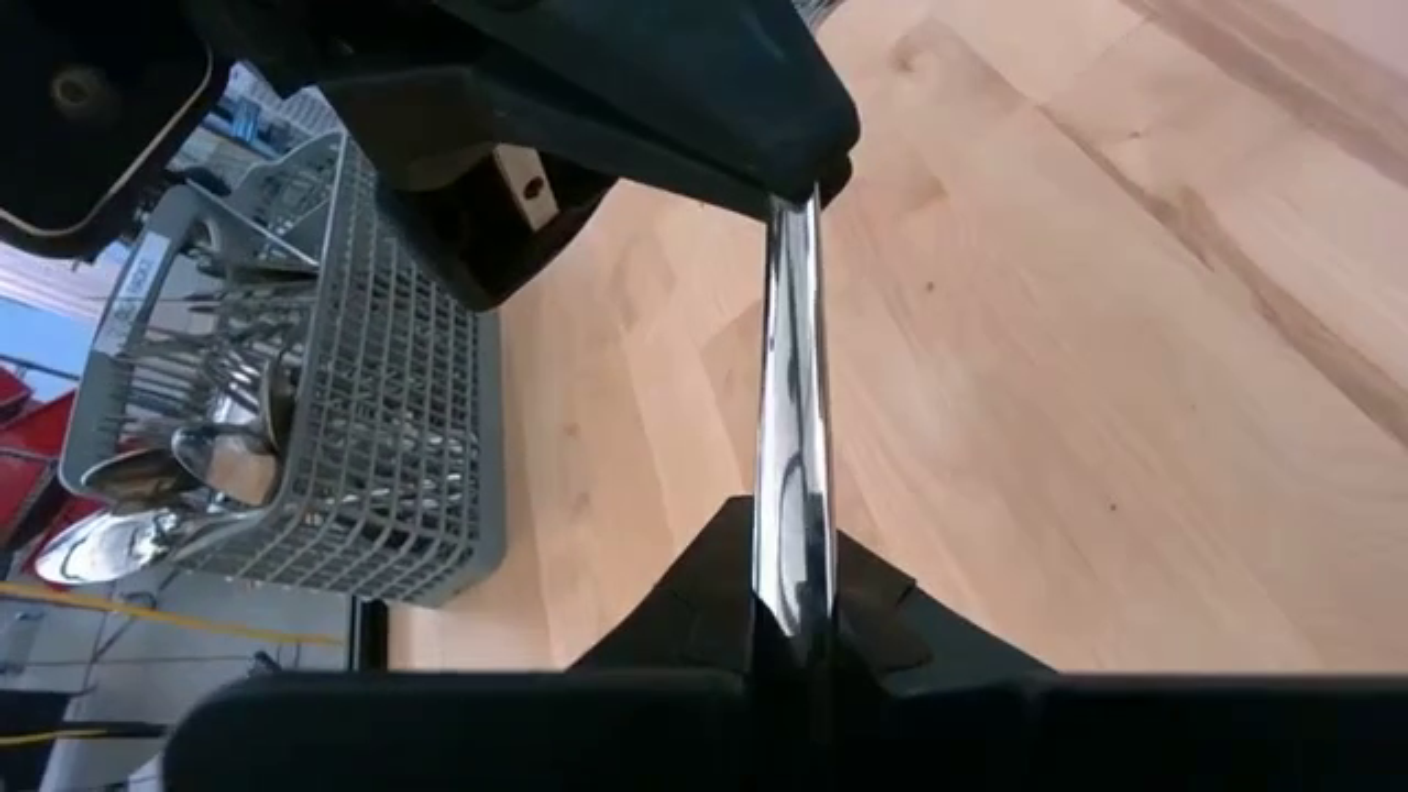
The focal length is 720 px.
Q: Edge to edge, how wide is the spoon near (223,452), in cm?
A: Just about 3.1 centimetres.
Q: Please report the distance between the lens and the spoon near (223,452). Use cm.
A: Looks like 33.5 centimetres.
